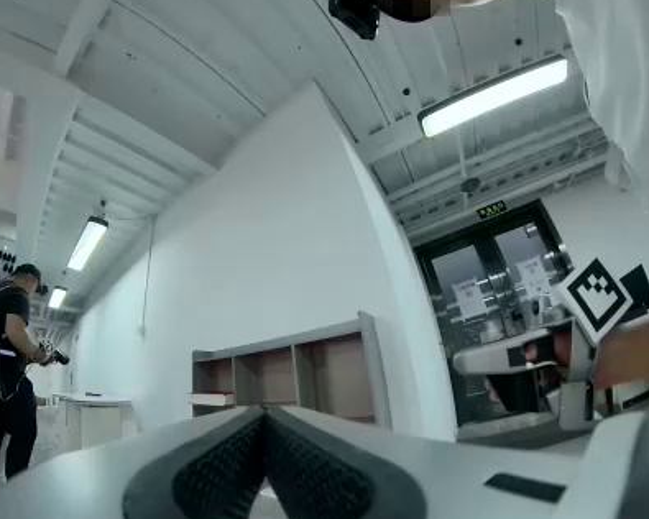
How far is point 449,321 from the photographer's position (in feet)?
9.24

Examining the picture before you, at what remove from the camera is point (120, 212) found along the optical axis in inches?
82.43

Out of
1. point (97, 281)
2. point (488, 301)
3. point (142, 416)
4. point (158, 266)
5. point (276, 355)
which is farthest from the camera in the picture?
point (97, 281)

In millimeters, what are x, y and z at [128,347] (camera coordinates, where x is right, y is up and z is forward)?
(-1842, -844, 1804)

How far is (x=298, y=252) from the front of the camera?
1155 millimetres

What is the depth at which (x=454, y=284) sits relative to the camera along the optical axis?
291.0 cm

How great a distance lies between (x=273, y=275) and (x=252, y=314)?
0.23 meters

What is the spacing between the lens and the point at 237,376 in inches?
36.32

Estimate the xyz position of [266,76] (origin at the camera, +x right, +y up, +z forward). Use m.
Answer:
(-0.327, 1.254, 1.463)

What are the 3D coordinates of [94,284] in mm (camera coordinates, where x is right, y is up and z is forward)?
(-3999, -392, 3164)

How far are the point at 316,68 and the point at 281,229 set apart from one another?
3.939 feet

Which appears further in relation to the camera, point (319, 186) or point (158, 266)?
point (158, 266)

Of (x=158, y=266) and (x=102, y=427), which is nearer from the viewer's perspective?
(x=102, y=427)

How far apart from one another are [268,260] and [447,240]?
2608 mm

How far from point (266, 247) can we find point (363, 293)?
1.916 ft

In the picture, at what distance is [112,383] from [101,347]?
2.661 ft

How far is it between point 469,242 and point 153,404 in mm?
3628

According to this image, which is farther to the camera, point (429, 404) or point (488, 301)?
point (488, 301)

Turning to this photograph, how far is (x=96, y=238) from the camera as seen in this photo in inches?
70.91

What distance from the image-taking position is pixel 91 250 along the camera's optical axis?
6.283 feet

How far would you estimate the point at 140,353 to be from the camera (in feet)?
5.41

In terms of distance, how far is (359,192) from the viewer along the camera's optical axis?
109.9cm

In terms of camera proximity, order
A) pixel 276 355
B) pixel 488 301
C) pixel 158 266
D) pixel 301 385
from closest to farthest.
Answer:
1. pixel 301 385
2. pixel 276 355
3. pixel 158 266
4. pixel 488 301
